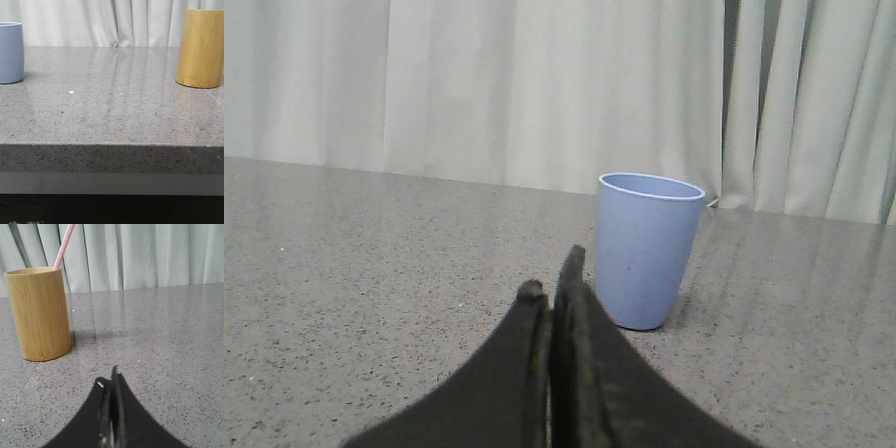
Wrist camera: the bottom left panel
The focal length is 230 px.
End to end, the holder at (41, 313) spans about 0.150 m.
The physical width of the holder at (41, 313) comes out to 0.077 m.
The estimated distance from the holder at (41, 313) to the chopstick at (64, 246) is 0.099 m.
